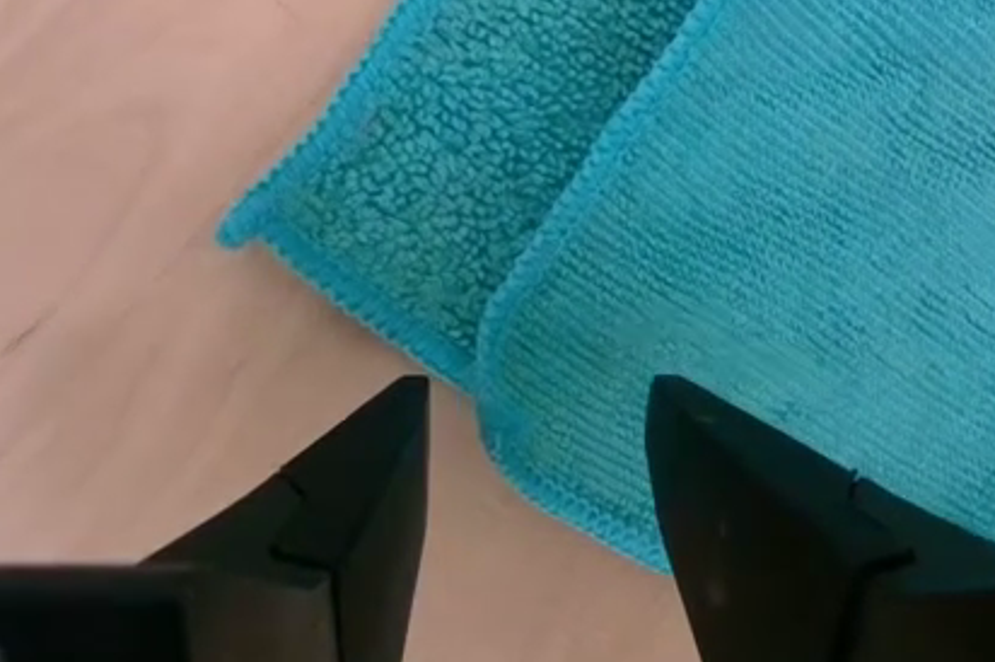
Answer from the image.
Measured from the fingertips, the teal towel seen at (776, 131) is 6.2 centimetres away.
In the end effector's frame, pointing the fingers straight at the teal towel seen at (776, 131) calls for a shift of 4.0 centimetres right and 3.5 centimetres up.
